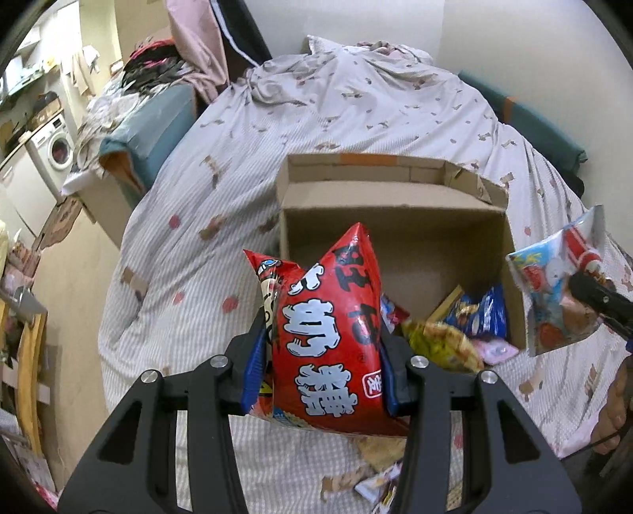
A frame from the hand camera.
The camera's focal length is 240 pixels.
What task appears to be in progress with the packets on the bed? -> Moving snack packets into or out of a box
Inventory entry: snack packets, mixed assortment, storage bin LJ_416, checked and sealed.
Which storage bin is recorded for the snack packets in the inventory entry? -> LJ_416
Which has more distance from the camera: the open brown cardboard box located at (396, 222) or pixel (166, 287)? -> pixel (166, 287)
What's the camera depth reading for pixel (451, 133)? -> 61.5 centimetres
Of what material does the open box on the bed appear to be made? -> Brown cardboard
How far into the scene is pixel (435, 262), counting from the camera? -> 32.5 centimetres
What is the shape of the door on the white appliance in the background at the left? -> Round
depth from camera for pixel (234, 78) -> 88.8 centimetres
